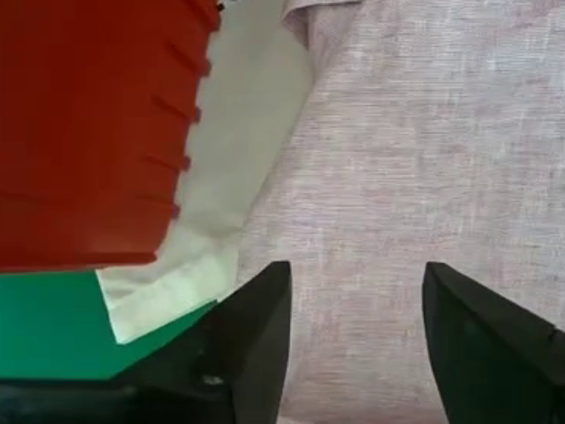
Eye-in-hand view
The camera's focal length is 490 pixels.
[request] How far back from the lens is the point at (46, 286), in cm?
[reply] 34.7
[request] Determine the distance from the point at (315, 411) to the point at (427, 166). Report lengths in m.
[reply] 0.146
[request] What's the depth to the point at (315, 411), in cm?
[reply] 27.1
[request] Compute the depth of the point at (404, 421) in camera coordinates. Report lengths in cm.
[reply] 25.8
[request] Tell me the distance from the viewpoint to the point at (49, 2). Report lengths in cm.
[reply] 16.8
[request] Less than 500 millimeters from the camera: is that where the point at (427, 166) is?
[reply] yep
